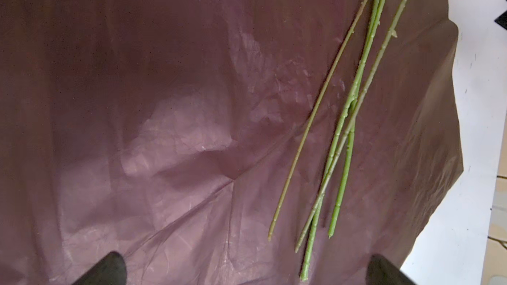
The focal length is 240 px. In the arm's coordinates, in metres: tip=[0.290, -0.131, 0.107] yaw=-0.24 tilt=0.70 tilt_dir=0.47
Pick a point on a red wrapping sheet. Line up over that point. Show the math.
Red wrapping sheet: pixel (117, 49)
Where the gripper would land: (171, 202)
Error right in the picture ≈ -0.033 m
Error up in the picture ≈ 0.095 m
Picture right, in the arm's axes = (cos(yaw), sin(yaw)) = (cos(-0.24), sin(-0.24)) = (0.971, -0.238)
Picture up, in the arm's axes = (-sin(yaw), cos(yaw)) = (0.238, 0.971)
Move = error right · picture right + error up · picture up = -0.033 · (0.971, -0.238) + 0.095 · (0.238, 0.971) = (-0.009, 0.100) m
New position = tip + move = (0.290, -0.131) + (-0.009, 0.100) = (0.281, -0.031) m
Length of the move = √((-0.009)² + 0.100²) = 0.100 m
Lined up to begin with (within 0.02 m)? 0.100 ≥ 0.02, so no
